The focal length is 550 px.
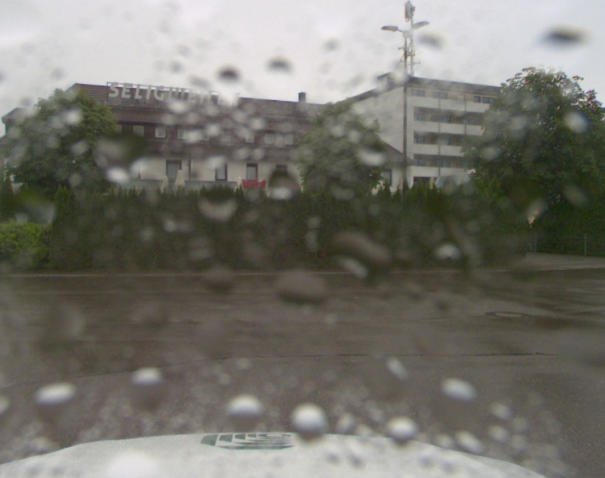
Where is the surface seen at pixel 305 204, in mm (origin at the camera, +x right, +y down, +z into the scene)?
(-52, -1222, 19991)

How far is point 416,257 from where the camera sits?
20579mm

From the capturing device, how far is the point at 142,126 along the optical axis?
132 ft

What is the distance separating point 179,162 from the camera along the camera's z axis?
1625 inches

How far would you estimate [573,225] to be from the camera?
2610 centimetres

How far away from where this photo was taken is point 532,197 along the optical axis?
1240 inches

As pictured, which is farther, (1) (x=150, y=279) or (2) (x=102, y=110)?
(2) (x=102, y=110)

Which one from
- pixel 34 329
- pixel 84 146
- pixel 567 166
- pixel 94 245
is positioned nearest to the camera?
pixel 34 329

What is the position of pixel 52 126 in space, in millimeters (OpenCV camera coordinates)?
(-11174, -4897, 23179)

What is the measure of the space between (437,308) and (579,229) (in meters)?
17.8

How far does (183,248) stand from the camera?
1933 cm

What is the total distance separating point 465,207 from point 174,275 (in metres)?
10.7

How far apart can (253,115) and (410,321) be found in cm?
4011

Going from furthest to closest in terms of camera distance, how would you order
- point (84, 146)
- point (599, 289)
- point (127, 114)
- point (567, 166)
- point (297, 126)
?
point (297, 126), point (127, 114), point (567, 166), point (84, 146), point (599, 289)

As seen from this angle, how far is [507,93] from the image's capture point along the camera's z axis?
26.0 metres

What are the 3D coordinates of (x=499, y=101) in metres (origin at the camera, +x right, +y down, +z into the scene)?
(8.62, -6.13, 26.00)

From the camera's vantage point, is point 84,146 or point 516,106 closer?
point 84,146

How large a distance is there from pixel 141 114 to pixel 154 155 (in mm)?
3905

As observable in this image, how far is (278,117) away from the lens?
48.5 meters

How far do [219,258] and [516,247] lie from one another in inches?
423

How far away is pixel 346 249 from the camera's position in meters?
20.1

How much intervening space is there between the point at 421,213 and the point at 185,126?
26.2m

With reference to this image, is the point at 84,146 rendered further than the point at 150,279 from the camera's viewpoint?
Yes
